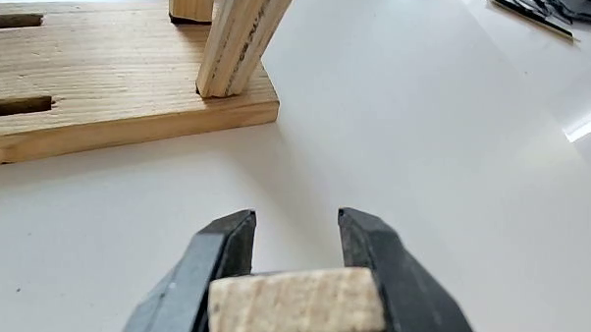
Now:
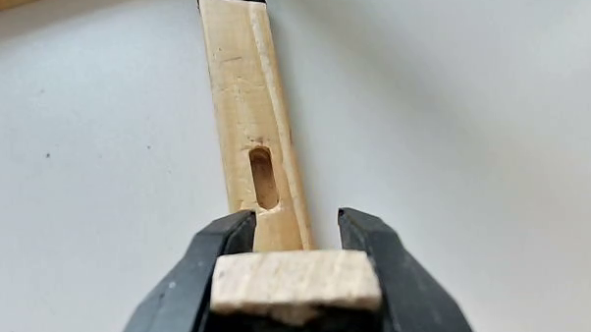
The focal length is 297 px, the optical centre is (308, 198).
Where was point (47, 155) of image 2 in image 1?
[19, 292]
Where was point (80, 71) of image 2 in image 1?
[64, 221]
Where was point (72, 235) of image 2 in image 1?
out of view
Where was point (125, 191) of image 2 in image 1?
[74, 331]
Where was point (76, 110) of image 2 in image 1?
[52, 255]
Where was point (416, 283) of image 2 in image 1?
on the gripper
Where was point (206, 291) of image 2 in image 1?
on the gripper
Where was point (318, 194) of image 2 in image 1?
out of view
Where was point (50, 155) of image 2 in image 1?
[21, 293]
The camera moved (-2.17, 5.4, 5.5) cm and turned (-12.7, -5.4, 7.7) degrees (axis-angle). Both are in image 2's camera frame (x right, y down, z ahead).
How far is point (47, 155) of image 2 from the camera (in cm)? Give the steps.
Match in image 1: (19, 292)
Lens distortion: small
Without the rotation = (19, 292) rotated by (12.7, 5.4, -7.7) degrees = (91, 250)
Disparity in y = 250 − 155 = 95 px
Pixels from centre = 250 − 198 = 52 px
Depth = (focal length × move down − pixels from centre × move ahead) ÷ disparity = (297 × 5.4 − 52 × 5.5) ÷ 95 = (1603.8 − 286) ÷ 95 = 1317.8 ÷ 95 = 13.9 cm
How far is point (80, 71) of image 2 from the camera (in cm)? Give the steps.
Match in image 1: (64, 221)
Lens distortion: small
Without the rotation = (64, 221) rotated by (12.7, 5.4, -7.7) degrees = (109, 184)
Disparity in y = 184 − 71 = 113 px
Pixels from centre = 184 − 198 = -14 px
Depth = (focal length × move down − pixels from centre × move ahead) ÷ disparity = (297 × 5.4 − (-14) × 5.5) ÷ 113 = (1603.8 − (-77)) ÷ 113 = 1680.8 ÷ 113 = 14.9 cm
